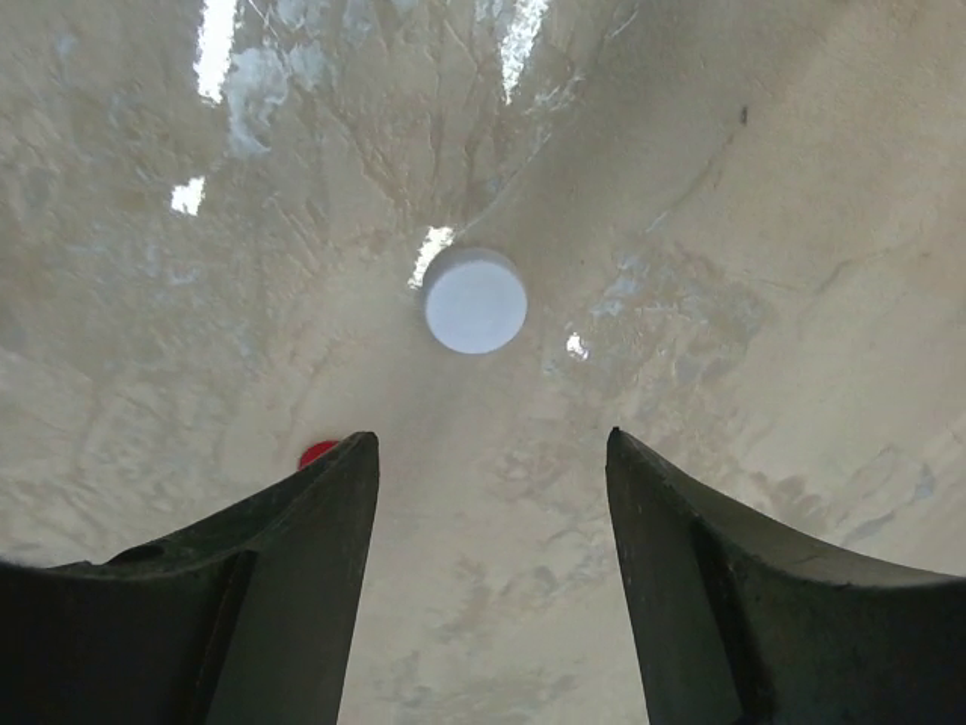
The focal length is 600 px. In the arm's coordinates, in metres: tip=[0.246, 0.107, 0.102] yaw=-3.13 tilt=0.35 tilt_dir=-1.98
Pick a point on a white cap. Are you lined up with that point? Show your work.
White cap: pixel (474, 295)
Spot straight below the gripper: (457, 300)
Error right in the image ≈ 0.006 m
Error up in the image ≈ 0.001 m
Image right, in the arm's axes = (cos(yaw), sin(yaw)) = (cos(-3.13), sin(-3.13)) = (-1.000, -0.012)
Image up, in the arm's axes = (-sin(yaw), cos(yaw)) = (0.012, -1.000)
Move = error right × image right + error up × image up = 0.006 × (-1.000, -0.012) + 0.001 × (0.012, -1.000) = (-0.006, -0.001) m
Goal = tip + move = (0.246, 0.107) + (-0.006, -0.001) = (0.240, 0.106) m
Length of the move = √((-0.006)² + (-0.001)²) = 0.006 m
Lined up (within 0.02 m)? 0.006 < 0.02, so yes
